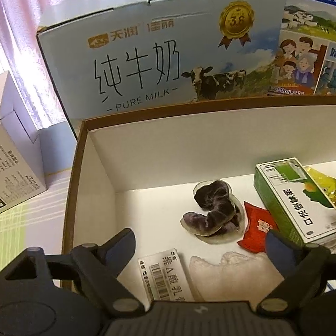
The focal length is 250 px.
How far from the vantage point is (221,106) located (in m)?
0.220

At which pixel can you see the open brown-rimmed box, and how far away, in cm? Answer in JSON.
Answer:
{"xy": [235, 139], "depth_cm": 25.2}

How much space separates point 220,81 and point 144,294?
0.841ft

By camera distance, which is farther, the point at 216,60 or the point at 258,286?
the point at 216,60

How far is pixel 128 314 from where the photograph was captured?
58mm

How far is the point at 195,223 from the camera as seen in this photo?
0.236 meters

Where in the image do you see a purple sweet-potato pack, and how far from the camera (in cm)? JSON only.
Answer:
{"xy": [213, 211], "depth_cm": 23.5}

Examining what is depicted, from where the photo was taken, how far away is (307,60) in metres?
0.324

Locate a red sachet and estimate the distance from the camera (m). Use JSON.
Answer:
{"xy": [257, 227], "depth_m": 0.232}

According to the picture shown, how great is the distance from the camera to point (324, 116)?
232mm

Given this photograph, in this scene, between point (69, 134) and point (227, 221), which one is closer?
point (227, 221)

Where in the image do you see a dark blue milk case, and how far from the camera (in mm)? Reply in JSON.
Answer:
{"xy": [333, 33], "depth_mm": 273}

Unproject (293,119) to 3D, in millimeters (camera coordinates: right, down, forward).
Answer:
(129, -51, 235)

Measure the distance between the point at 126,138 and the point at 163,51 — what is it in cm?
9.6

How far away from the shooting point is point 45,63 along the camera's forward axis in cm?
20.0

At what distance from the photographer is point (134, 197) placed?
0.299 meters

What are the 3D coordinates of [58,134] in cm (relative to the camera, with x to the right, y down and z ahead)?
(-18.4, -5.4, 39.0)

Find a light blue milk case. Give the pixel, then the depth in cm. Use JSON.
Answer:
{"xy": [160, 57], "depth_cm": 24.2}

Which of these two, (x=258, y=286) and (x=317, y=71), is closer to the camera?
(x=258, y=286)

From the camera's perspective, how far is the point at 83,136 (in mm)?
213

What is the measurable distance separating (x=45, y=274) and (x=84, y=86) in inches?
7.94

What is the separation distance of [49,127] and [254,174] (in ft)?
1.122

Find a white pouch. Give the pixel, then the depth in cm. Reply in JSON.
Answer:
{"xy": [231, 271], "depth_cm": 17.7}
